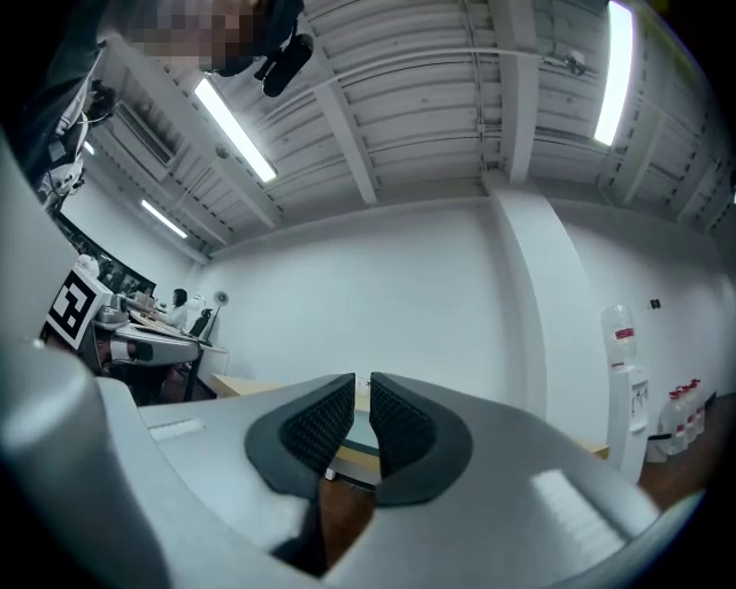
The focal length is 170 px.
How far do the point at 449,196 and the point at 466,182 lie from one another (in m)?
0.34

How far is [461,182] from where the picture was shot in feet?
5.49

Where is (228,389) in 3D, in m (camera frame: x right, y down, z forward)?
(-0.401, 0.295, 0.384)

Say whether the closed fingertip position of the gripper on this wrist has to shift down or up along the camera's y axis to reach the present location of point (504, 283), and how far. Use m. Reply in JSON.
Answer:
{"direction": "up", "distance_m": 0.090}

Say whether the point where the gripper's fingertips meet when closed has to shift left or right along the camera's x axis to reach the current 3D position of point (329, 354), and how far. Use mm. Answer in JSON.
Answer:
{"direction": "left", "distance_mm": 295}

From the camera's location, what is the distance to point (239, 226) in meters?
3.01

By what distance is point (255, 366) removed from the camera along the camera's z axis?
156.8 cm

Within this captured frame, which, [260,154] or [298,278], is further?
[298,278]

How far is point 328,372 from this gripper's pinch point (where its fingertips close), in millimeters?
1379

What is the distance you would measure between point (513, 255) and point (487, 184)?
92.6cm

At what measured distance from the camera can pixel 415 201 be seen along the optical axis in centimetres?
173.9

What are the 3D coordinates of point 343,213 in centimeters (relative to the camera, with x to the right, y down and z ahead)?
(-28.4, -95.3, 208.6)

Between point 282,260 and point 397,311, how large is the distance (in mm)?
1754

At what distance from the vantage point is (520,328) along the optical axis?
93.6 centimetres

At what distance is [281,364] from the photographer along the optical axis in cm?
148.9

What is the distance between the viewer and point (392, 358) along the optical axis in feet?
3.89

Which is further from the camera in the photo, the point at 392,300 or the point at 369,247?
the point at 369,247

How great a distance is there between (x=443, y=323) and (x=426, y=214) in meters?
1.19

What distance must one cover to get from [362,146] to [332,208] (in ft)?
3.09

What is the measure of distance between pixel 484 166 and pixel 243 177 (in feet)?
9.72

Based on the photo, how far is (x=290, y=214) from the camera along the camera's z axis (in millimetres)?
2602

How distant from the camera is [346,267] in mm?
1756

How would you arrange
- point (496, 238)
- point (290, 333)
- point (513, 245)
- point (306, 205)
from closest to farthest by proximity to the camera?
point (513, 245) → point (496, 238) → point (290, 333) → point (306, 205)

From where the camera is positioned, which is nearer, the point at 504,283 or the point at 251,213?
the point at 504,283

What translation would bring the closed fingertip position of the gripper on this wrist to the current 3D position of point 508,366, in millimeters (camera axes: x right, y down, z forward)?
(917, 443, 755)

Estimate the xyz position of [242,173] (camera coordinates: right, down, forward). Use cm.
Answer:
(-164.2, -153.4, 175.9)

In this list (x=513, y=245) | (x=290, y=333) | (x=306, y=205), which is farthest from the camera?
(x=306, y=205)
